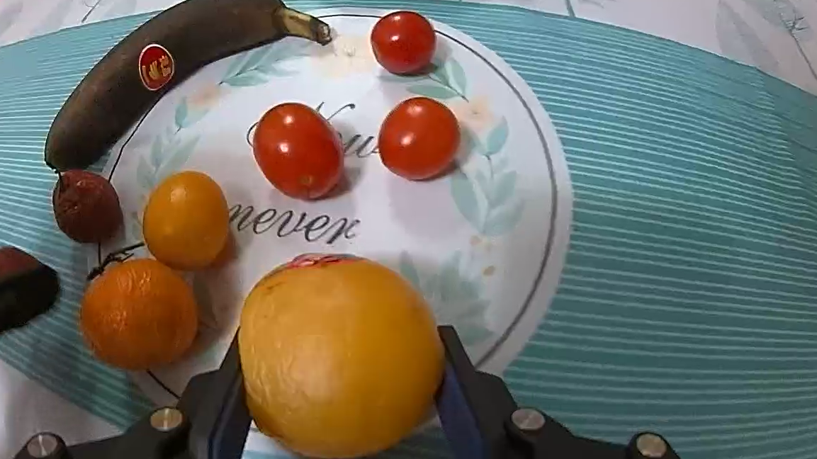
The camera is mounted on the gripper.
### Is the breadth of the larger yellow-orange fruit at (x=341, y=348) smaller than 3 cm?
No

